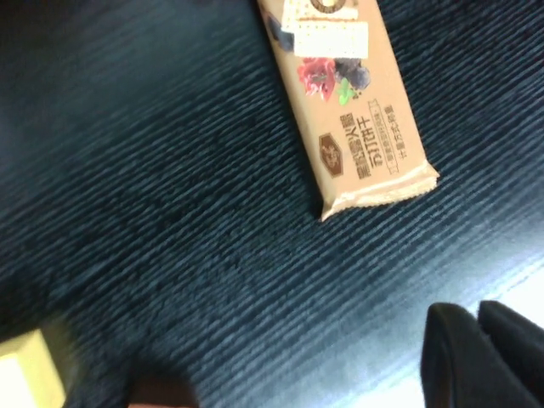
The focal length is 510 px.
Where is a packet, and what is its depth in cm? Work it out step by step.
Location: (333, 50)
Endpoints: (293, 111), (402, 79)
Size in the image = √((402 − 293)² + (111 − 79)²) = 114 px
Real size ≈ 5.6 cm
Depth = focal length × real size ÷ size in the image = 510 × 5.6 ÷ 114 = 25.1 cm
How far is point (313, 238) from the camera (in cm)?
26.5
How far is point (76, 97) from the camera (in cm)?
25.5
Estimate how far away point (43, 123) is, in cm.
25.2
